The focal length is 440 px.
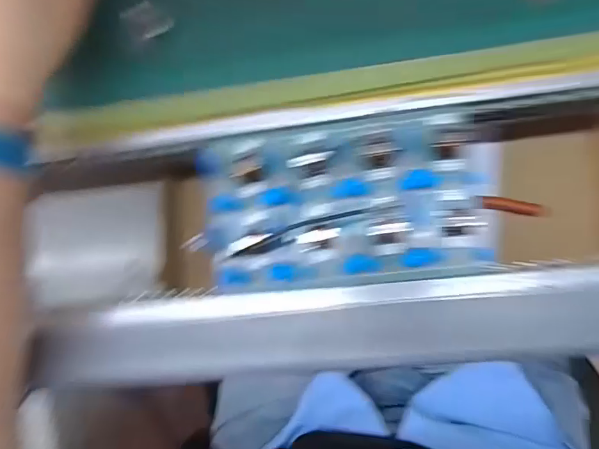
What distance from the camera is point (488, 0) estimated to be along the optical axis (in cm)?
28.3

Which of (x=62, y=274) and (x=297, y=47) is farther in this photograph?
(x=62, y=274)

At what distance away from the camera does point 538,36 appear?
278 millimetres

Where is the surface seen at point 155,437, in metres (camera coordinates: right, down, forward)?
(-0.232, 0.343, 0.714)

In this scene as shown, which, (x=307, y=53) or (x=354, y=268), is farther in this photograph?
(x=307, y=53)

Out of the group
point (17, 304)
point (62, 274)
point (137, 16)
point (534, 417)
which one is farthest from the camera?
point (62, 274)

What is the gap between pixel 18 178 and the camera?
255mm

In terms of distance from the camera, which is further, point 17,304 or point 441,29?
point 441,29

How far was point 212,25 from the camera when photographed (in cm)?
30.5

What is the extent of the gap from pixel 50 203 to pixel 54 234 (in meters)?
0.037

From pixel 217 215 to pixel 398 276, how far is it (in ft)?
0.377

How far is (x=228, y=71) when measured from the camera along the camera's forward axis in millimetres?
317

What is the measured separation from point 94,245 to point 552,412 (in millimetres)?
508

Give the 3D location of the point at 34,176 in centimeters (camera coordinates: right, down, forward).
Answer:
(-16.0, -2.9, 26.9)

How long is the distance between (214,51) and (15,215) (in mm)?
165

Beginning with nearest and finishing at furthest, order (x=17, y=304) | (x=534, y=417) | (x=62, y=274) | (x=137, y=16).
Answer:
(x=17, y=304) < (x=137, y=16) < (x=534, y=417) < (x=62, y=274)

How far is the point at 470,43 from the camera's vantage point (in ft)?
0.983

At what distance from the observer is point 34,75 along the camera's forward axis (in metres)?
0.252

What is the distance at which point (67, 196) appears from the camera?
508 mm

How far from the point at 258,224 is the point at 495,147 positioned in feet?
0.655

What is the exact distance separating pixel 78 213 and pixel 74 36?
0.301 meters

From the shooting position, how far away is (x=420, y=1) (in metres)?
0.299

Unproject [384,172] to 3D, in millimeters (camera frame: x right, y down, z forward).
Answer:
(51, -31, 267)
